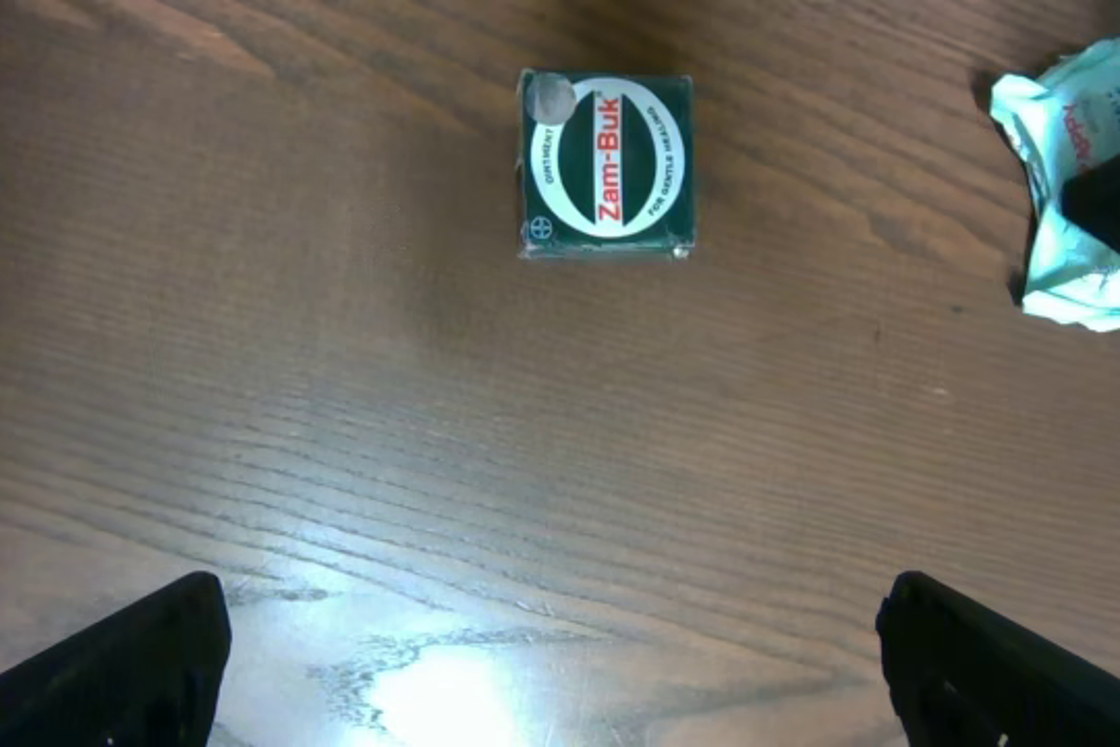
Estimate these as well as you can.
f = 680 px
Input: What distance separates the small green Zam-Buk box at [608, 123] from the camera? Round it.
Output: roughly 24 centimeters
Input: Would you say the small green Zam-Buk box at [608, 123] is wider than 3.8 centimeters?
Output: yes
